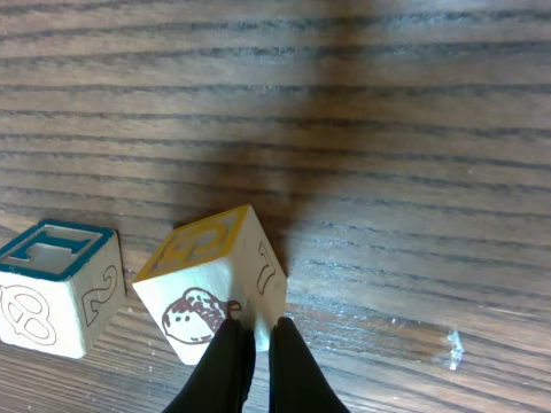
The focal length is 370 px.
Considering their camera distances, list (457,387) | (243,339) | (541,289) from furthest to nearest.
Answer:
1. (457,387)
2. (541,289)
3. (243,339)

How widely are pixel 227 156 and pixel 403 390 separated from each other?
4.16 inches

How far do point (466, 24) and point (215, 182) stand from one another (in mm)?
74

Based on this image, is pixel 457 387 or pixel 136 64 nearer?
pixel 136 64

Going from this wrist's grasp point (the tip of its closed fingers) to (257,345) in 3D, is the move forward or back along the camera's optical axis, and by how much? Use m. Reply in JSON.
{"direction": "back", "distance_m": 0.017}

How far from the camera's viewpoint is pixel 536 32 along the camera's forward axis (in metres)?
0.09

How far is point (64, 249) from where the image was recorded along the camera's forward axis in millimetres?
112

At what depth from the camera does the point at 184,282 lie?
0.09 metres

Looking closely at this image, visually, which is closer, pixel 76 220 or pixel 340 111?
pixel 340 111

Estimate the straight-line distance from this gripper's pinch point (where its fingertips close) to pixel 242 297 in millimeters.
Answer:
11

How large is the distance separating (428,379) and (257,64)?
0.392 ft

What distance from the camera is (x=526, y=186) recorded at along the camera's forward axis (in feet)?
0.33

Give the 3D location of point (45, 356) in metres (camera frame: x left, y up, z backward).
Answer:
(0.106, -0.069, -0.162)

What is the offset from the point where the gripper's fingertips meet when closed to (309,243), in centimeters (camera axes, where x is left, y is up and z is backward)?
(-1.8, 2.2, -2.2)

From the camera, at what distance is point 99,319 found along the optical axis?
0.12 m

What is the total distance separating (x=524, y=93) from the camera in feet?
0.30

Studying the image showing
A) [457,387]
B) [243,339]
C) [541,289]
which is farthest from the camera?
[457,387]

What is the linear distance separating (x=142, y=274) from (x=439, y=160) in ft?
0.28

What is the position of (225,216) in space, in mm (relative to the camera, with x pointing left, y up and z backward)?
(15, -3, -113)

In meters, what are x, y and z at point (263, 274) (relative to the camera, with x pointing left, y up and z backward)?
(0.004, -0.020, -0.108)

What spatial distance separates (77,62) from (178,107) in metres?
0.03

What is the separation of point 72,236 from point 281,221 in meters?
0.07

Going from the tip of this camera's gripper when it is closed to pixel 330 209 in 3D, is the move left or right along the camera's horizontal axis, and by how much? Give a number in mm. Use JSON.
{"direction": "right", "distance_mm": 24}

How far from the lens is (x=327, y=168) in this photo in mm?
105

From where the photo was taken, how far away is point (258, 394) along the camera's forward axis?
0.204 ft

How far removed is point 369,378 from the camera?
0.452 ft

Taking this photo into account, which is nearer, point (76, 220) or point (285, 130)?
point (285, 130)
